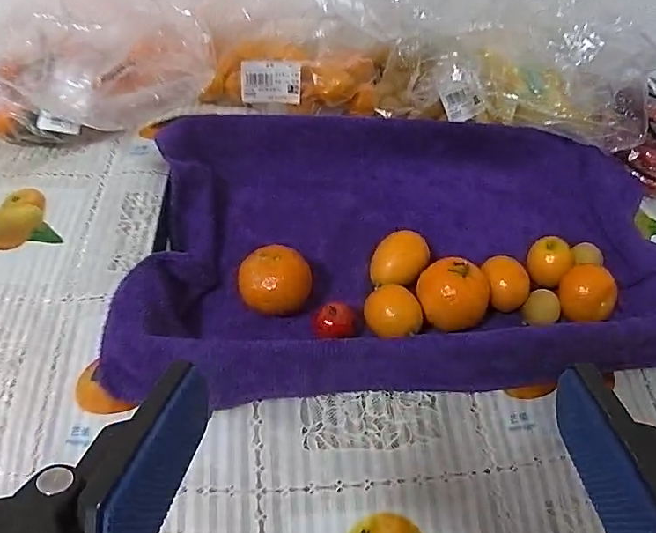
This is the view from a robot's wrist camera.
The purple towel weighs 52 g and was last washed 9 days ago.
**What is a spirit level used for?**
A spirit level is used to check whether a surface is perfectly horizontal or vertical.

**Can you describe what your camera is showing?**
Several small orange, yellowish and red fruits rest on a purple towel on a patterned tablecloth, with clear plastic bags of produce behind them and two gripper fingers in the foreground.

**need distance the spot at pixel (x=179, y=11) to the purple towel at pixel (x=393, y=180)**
Approx. 20.3 cm

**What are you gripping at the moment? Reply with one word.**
Nothing.

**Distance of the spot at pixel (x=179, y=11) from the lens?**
Approx. 32.4 cm

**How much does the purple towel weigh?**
The purple towel weighs 52 g.

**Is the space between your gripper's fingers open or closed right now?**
Wide open.

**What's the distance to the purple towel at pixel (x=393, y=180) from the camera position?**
Approx. 41.1 cm

